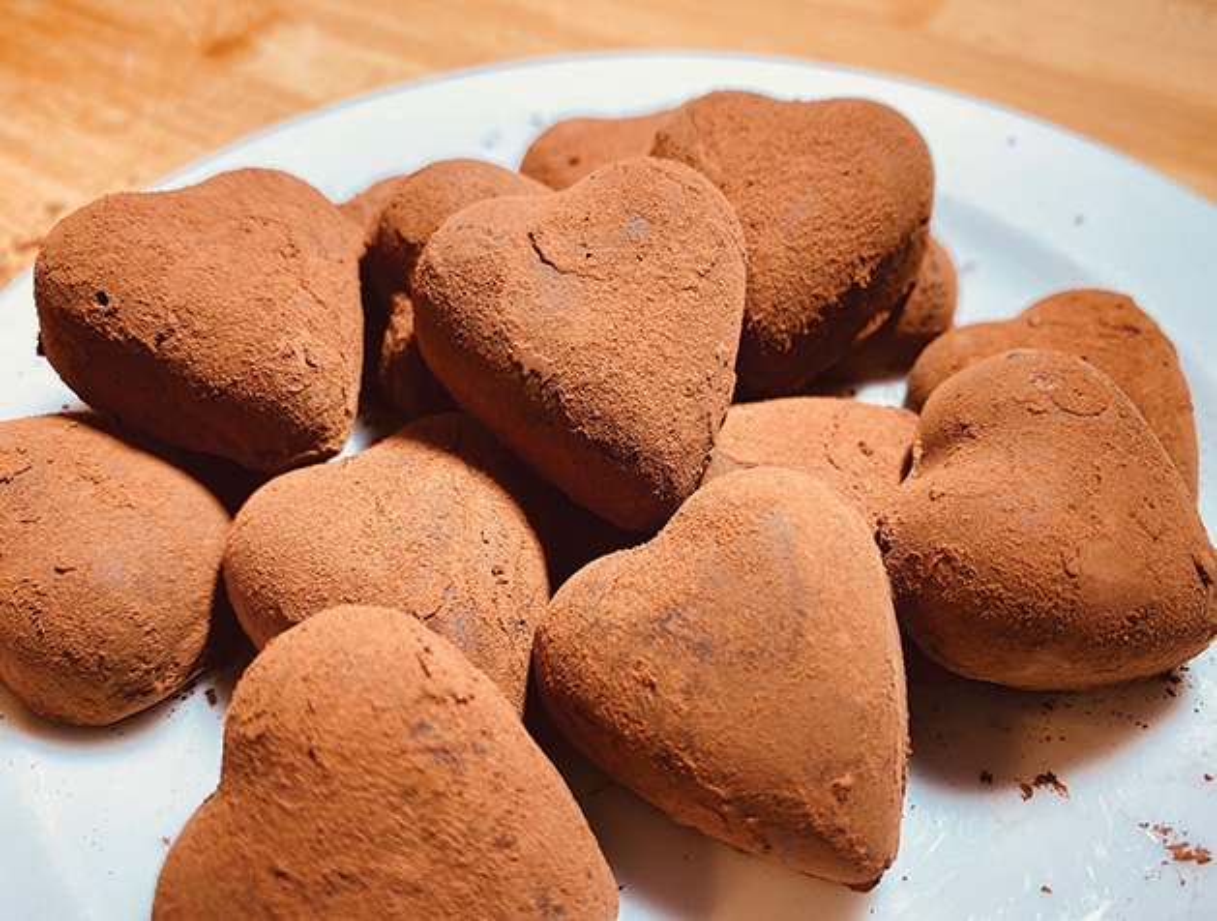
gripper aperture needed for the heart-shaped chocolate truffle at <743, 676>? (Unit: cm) 3.2 cm
